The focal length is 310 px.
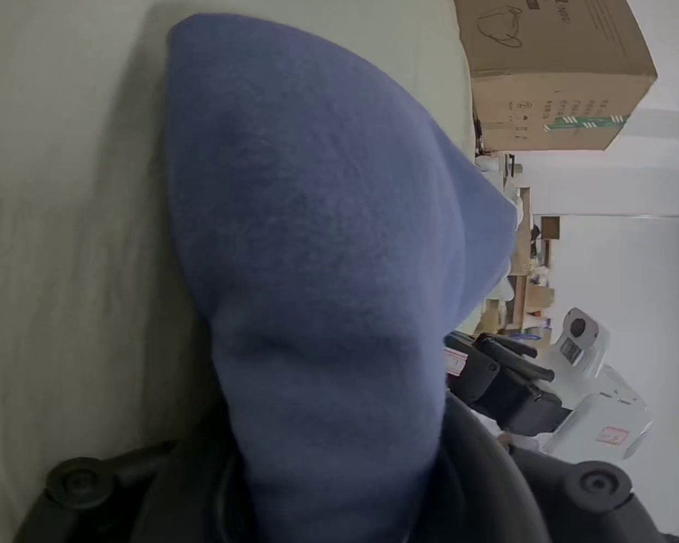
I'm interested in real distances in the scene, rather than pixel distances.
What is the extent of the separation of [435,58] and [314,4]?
24.2 centimetres

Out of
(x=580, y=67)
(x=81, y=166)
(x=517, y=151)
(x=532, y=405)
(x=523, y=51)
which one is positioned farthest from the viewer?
(x=517, y=151)

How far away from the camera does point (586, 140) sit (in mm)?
759

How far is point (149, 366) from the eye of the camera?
6.5 centimetres

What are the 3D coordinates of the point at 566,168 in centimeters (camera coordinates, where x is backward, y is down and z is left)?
(-234.5, -92.7, -220.7)

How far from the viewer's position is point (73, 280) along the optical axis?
4.6cm

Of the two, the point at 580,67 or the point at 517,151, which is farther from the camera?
the point at 517,151

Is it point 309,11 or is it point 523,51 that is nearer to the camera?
point 309,11

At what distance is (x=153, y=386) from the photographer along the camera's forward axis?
6.6cm

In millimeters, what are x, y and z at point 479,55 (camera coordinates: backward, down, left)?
(-552, -496, -333)

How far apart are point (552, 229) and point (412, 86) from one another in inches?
119.64

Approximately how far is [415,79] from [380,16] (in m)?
0.07

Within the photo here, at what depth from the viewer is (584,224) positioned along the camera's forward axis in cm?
230.8

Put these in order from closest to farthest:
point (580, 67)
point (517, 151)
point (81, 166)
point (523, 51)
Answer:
point (81, 166)
point (580, 67)
point (523, 51)
point (517, 151)

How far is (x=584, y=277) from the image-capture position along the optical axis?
233.2 centimetres

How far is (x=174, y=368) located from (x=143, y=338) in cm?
1.3

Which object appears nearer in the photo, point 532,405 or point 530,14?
point 532,405

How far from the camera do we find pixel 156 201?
6.0 cm

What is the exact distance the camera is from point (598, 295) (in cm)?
225.9

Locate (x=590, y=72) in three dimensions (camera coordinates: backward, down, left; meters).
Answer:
(-0.425, -0.414, -0.558)

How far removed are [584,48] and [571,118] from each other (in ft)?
0.83

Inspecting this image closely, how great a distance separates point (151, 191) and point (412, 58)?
22.5 centimetres

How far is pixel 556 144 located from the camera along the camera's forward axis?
0.84 m
